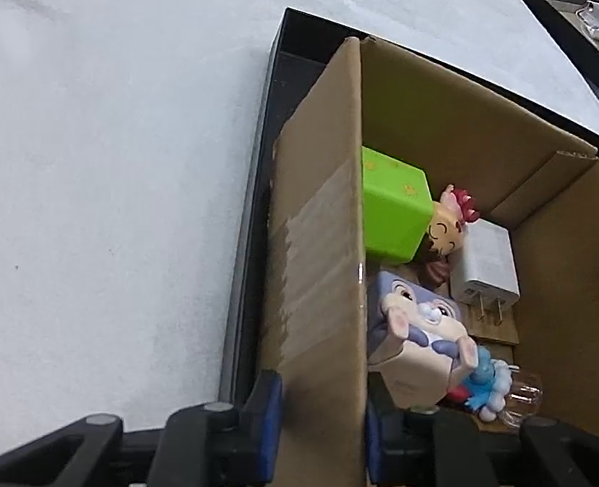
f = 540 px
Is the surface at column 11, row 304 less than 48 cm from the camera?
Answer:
Yes
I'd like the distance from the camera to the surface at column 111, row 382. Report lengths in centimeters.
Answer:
Around 20.7 cm
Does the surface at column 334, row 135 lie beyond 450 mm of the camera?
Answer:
No
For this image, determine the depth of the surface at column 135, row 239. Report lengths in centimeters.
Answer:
Around 24.6 cm
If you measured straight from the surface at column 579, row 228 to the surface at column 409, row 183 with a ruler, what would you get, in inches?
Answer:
Around 3.9 in
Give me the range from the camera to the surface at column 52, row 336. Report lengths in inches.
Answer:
Around 8.2 in
